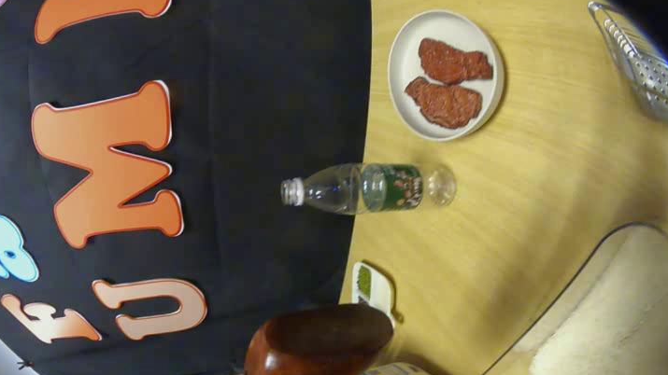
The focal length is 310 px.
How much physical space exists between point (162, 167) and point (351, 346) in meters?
0.61

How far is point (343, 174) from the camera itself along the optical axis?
34.3 cm

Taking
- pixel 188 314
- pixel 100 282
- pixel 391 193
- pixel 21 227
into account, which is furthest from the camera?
pixel 188 314

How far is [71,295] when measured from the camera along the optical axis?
528 millimetres

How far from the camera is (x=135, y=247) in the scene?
1.906ft

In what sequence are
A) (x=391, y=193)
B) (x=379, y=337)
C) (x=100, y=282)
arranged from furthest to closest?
(x=100, y=282) > (x=391, y=193) > (x=379, y=337)

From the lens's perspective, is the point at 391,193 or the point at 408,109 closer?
the point at 391,193

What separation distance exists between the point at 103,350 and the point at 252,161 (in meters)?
0.85

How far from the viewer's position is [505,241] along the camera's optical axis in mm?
315

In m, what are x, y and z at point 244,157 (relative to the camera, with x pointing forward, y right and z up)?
(0.627, -0.188, 0.078)

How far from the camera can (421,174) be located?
14.57 inches

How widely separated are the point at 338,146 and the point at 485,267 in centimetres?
45.5

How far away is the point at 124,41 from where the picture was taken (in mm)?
428

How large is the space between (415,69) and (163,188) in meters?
0.55

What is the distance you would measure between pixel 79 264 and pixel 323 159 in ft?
2.20

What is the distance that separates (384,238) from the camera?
591mm

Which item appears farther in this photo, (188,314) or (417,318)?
(188,314)

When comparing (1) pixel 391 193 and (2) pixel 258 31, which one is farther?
(2) pixel 258 31

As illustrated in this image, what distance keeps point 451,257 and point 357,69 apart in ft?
1.57

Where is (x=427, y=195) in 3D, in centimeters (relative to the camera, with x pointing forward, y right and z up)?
(37.2, 11.9, -0.8)

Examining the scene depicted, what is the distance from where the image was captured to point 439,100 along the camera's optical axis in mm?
381

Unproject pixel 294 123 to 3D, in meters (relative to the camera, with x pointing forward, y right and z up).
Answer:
(0.638, -0.079, 0.158)

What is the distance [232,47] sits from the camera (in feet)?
1.71
